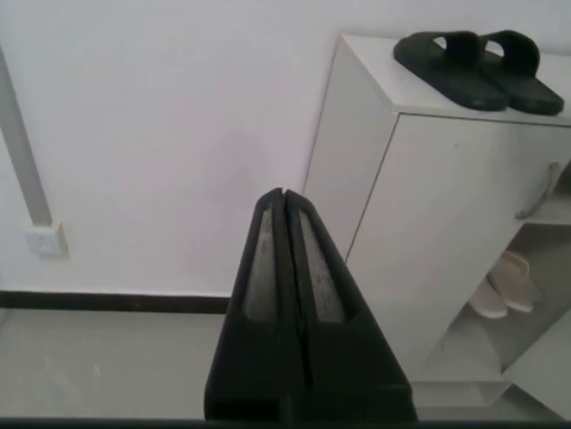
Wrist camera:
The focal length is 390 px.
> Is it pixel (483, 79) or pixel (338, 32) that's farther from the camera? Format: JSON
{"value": "pixel (338, 32)"}
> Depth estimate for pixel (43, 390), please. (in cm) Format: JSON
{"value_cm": 92}
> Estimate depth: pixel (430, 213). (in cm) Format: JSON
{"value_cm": 62}
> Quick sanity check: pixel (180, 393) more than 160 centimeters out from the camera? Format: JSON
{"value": false}
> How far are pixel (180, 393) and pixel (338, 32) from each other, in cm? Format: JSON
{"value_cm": 93}
